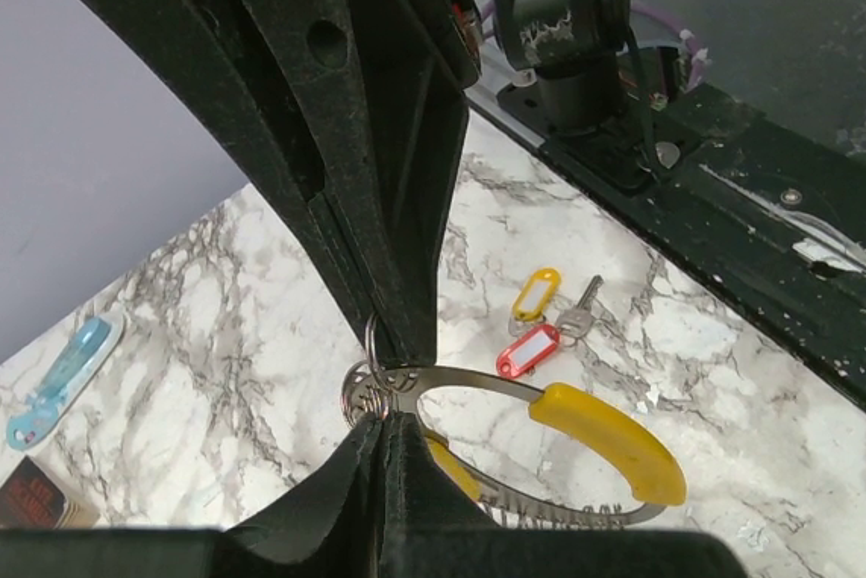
Q: Which direction and how far sideways to align the fingertips with the yellow segment @ 614,439?
A: right: 62 millimeters
